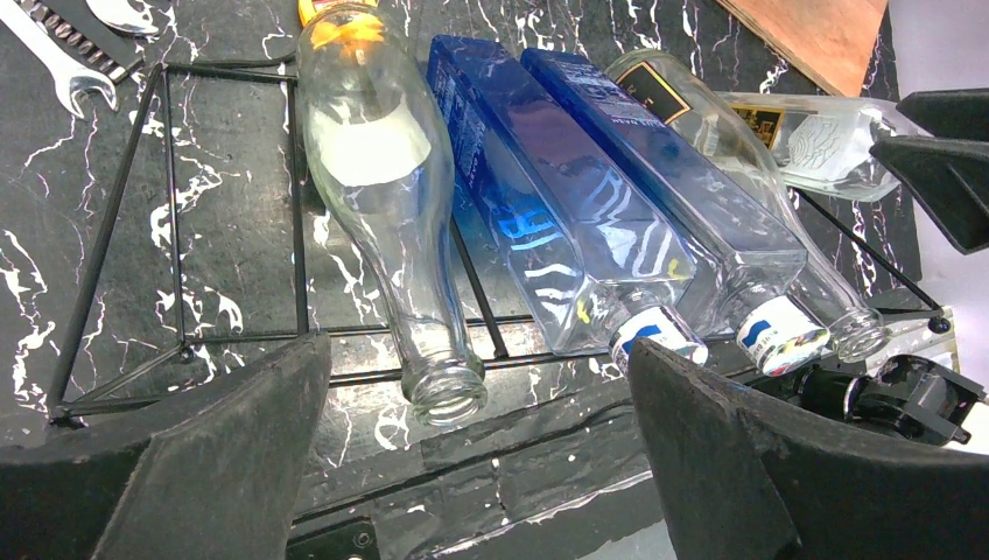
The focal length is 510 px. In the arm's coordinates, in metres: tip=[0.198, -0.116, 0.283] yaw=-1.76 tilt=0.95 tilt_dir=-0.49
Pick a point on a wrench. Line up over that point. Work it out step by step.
Wrench: at (77, 81)
Going straight down, the gripper lands at: (429, 332)
Error right in the image ~ -0.178 m
Error up in the image ~ 0.154 m
Image right, in the arm's axes = (cos(yaw), sin(yaw)) = (cos(-1.76), sin(-1.76)) = (-0.188, -0.982)
Image up, in the arm's axes = (-sin(yaw), cos(yaw)) = (0.982, -0.188)
Move = error right * image right + error up * image up = -0.178 * (-0.188, -0.982) + 0.154 * (0.982, -0.188) = (0.185, 0.146) m
Goal = tip + move = (0.198, -0.116) + (0.185, 0.146) = (0.383, 0.030) m
Length of the move = sqrt(0.185**2 + 0.146**2) = 0.236 m
Already lined up (within 0.02 m)? 0.236 >= 0.02, so no
